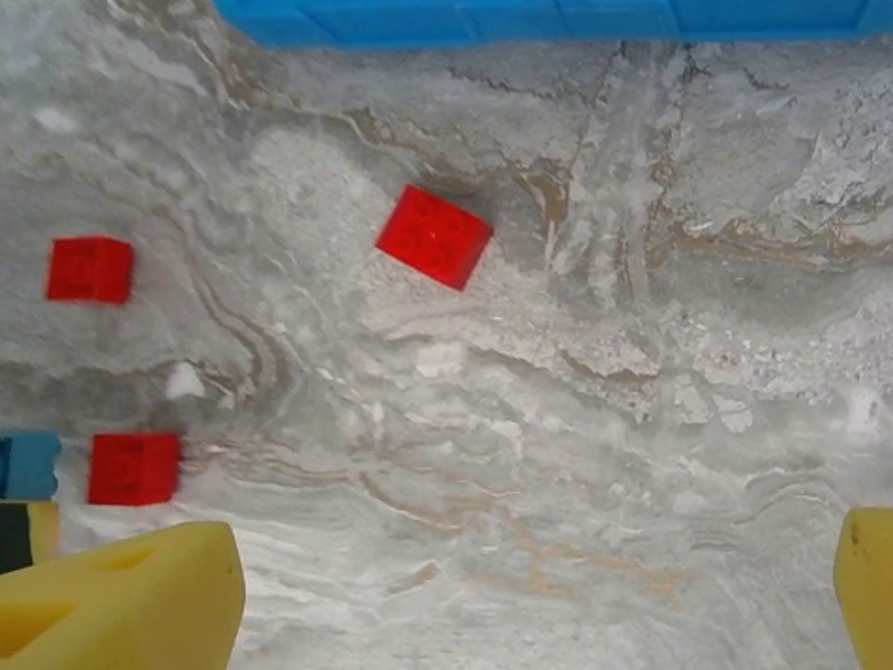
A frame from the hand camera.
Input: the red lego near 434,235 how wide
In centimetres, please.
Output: 4.2 cm.
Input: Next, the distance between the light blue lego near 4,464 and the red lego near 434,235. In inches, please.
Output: 7.8 in.
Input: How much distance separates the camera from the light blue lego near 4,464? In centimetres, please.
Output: 29.6 cm.
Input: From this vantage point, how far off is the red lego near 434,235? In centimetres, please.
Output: 31.0 cm.
